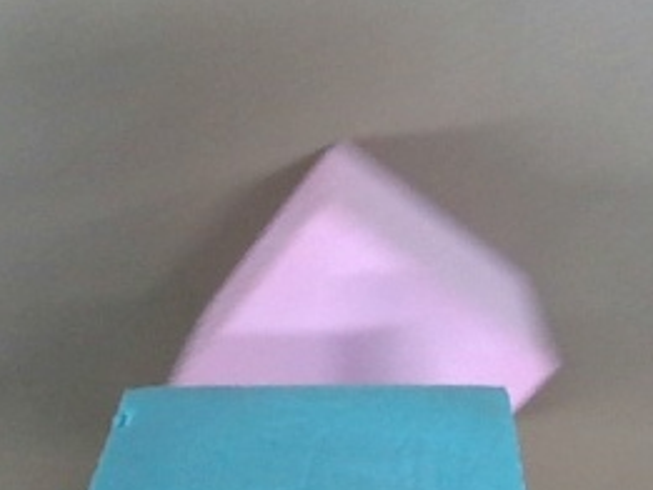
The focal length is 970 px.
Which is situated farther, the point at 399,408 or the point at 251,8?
the point at 251,8

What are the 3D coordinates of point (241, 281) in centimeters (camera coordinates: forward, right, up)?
(23.3, -2.0, -0.9)

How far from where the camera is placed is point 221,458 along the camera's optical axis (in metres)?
0.15

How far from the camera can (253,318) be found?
20.4cm

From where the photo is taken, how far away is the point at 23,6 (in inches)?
9.56

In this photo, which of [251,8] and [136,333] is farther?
[136,333]

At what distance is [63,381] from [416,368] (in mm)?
117

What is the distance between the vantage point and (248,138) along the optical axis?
25.0 centimetres

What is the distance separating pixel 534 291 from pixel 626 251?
26 mm

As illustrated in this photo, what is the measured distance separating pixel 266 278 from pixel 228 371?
2.3 centimetres

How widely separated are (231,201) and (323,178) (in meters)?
0.03

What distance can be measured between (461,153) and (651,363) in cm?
8.0

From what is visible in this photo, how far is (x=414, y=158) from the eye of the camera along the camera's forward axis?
0.815ft

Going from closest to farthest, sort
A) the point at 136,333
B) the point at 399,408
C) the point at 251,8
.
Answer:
the point at 399,408, the point at 251,8, the point at 136,333

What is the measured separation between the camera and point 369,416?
15.2 centimetres

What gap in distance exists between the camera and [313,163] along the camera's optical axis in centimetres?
25.1

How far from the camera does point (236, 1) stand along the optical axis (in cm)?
23.9

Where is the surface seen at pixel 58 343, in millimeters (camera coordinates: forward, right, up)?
(272, -74, -28)

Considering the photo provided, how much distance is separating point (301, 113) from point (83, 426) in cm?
11.1

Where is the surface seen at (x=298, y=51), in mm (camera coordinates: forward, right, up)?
(242, -6, 47)

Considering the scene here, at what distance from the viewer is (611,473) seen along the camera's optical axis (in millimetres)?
274

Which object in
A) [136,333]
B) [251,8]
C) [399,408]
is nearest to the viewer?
[399,408]
